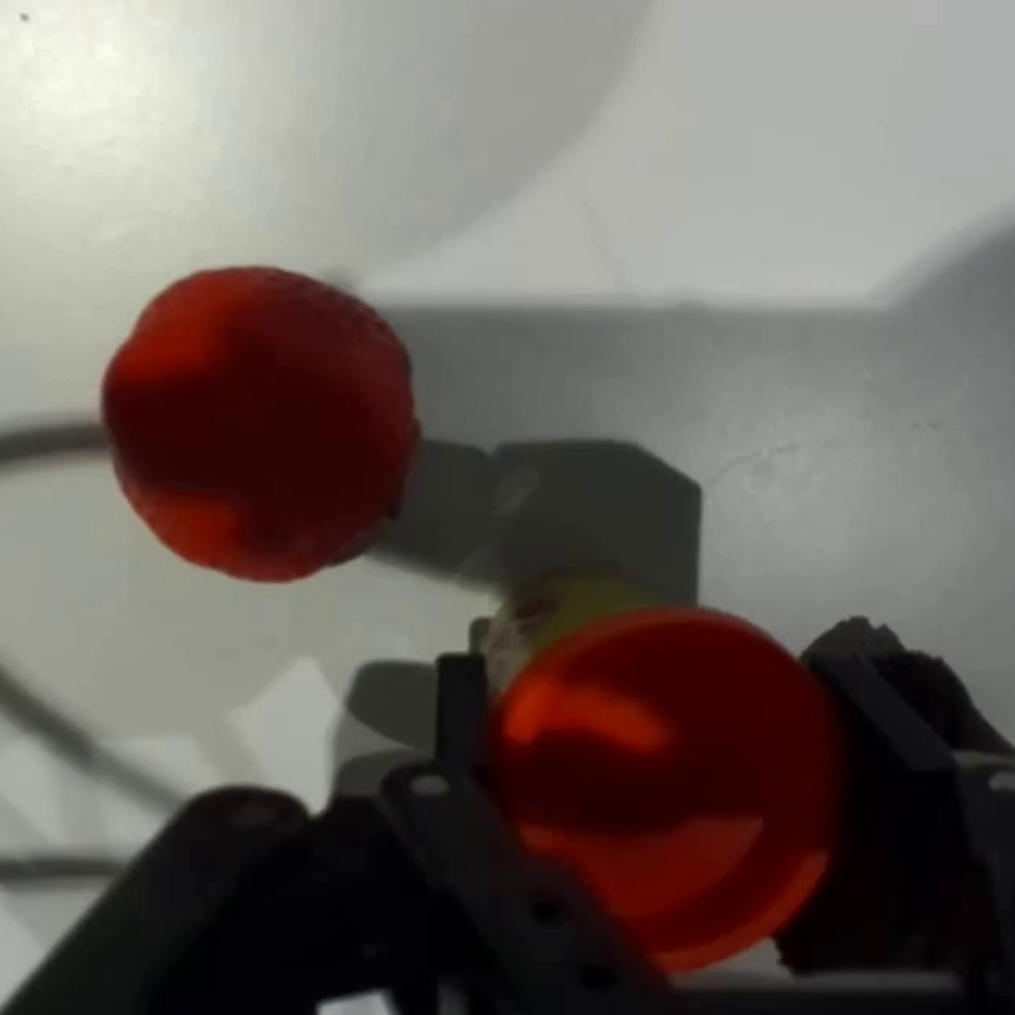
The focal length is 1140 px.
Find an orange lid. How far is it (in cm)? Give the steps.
Location: (663, 744)
Edges: (546, 649), (813, 888)
Apparent span = sqrt((813 - 546)^2 + (888 - 649)^2) = 358 px
Actual span ≈ 4.9 cm
Distance = focal length * actual span / apparent span = 1140 * 4.9 / 358 = 15.6 cm
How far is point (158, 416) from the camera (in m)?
0.15
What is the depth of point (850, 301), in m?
0.19
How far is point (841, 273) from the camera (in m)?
0.19
